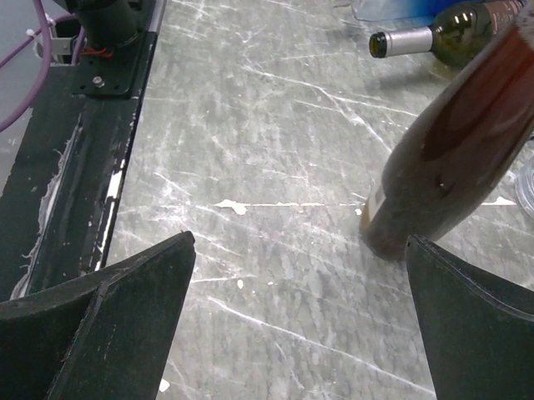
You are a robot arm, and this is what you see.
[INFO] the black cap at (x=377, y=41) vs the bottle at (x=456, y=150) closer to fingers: bottle
